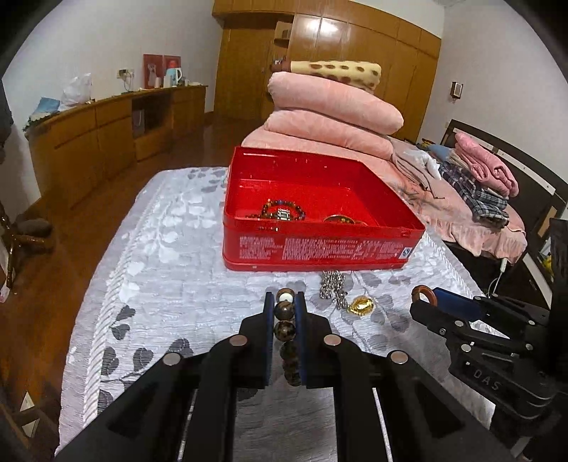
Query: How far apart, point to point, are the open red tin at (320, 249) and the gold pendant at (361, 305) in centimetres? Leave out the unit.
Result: 7.4
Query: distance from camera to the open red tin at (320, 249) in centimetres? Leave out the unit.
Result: 22.3
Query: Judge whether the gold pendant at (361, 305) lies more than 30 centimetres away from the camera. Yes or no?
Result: No
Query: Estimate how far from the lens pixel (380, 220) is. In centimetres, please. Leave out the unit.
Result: 34.4
